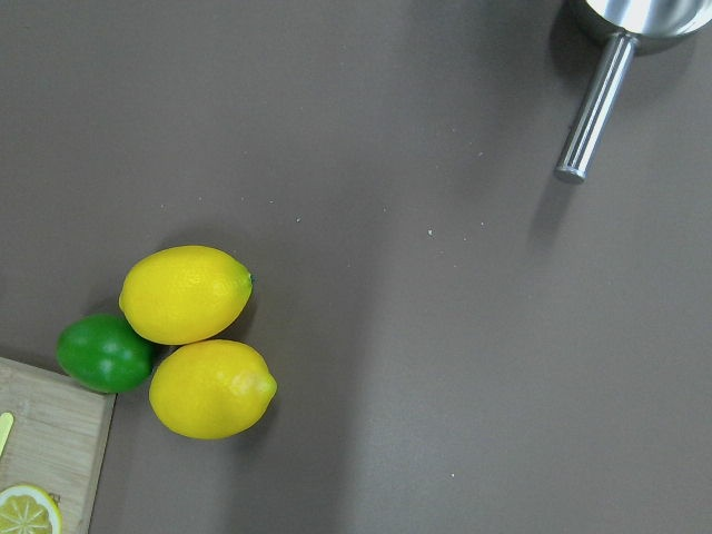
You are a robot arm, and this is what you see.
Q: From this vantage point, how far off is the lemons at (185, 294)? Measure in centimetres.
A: 33.4 cm
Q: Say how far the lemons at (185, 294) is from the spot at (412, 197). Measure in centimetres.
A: 17.0 cm
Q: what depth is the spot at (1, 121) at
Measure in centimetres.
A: 41.0 cm
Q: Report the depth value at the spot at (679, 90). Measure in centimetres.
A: 35.0 cm
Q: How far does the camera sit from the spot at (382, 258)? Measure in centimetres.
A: 37.4 cm
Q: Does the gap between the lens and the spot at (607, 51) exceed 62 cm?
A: No
